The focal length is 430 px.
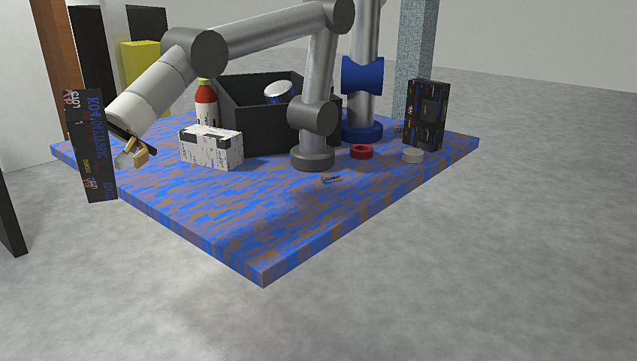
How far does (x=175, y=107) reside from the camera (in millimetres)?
2720

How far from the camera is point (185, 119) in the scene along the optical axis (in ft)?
4.168

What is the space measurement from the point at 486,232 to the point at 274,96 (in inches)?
47.17

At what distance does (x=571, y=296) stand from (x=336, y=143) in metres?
1.062

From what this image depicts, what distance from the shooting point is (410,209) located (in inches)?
80.87

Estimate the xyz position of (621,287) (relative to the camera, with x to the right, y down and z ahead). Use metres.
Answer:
(1.092, 0.386, 1.537)

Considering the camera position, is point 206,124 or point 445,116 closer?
point 445,116

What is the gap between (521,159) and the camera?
2659 mm

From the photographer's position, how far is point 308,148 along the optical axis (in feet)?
3.018

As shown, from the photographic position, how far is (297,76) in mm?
1279

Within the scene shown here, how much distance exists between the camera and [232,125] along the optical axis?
3.258 feet

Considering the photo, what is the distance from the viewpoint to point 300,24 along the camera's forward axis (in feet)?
2.609

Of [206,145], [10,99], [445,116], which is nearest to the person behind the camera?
[206,145]

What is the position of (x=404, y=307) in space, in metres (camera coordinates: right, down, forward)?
(0.289, 0.427, 1.431)

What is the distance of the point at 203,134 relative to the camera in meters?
0.925

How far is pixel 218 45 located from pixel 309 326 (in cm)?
95.5

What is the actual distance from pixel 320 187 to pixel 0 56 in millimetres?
2247

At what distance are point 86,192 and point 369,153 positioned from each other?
1.945ft

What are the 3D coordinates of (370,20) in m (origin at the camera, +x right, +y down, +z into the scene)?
(0.121, -0.371, 0.991)

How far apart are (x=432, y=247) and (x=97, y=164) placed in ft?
4.761

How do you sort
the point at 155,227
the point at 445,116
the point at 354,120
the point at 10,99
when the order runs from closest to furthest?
the point at 445,116 < the point at 354,120 < the point at 155,227 < the point at 10,99

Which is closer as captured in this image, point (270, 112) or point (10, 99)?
point (270, 112)

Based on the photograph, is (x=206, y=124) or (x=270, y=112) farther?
(x=206, y=124)
